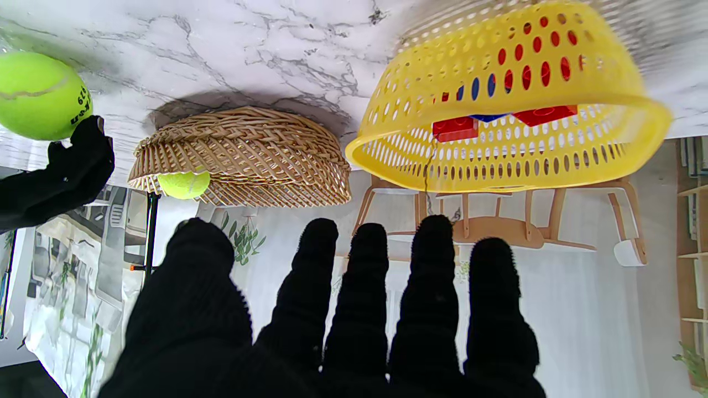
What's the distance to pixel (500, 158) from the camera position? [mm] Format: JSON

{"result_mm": 266}

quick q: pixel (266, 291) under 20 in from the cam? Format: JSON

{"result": false}

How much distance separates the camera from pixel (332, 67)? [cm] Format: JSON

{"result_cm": 22.1}

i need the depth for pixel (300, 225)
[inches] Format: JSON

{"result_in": 34.3}

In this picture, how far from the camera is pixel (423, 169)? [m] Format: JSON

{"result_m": 0.285}

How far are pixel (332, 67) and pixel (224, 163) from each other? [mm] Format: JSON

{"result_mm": 125}

